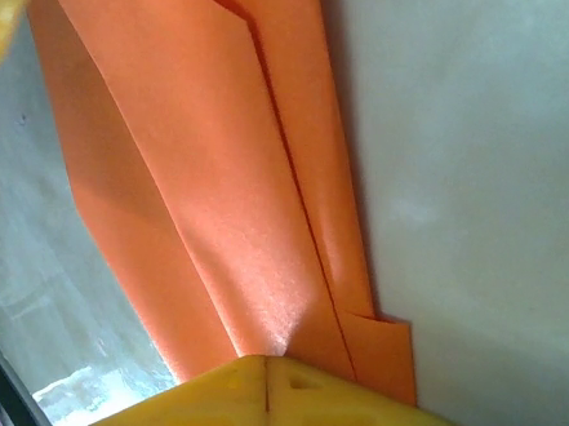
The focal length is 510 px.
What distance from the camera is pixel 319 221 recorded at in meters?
0.071

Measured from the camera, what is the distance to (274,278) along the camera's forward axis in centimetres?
8.1

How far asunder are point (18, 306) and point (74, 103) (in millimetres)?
161

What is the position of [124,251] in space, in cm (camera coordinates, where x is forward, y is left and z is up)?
(12.1, 3.9, -0.9)

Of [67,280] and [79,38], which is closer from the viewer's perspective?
[79,38]

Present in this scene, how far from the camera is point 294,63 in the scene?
64mm

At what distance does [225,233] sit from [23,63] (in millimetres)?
92

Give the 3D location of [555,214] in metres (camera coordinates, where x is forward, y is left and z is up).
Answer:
(0.051, -0.027, 0.000)

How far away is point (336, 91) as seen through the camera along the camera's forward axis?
6.4cm

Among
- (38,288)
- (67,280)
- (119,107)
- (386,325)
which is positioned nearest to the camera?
(386,325)

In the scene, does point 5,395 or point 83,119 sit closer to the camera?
point 83,119

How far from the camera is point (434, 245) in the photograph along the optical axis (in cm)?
6.2

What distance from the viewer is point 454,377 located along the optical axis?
66mm

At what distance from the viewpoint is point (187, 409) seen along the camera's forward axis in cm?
7.2

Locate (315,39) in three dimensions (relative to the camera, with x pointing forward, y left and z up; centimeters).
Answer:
(6.1, -0.4, 2.1)

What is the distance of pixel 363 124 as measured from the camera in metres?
0.063

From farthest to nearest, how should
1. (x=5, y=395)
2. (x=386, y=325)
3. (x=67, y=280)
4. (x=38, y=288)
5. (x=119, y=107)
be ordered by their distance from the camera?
1. (x=5, y=395)
2. (x=38, y=288)
3. (x=67, y=280)
4. (x=119, y=107)
5. (x=386, y=325)

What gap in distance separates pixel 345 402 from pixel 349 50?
0.160ft

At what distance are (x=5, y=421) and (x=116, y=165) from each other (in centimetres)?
30.3

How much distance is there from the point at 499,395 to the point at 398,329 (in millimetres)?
14

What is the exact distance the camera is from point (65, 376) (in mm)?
212

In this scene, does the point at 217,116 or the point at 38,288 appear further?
the point at 38,288
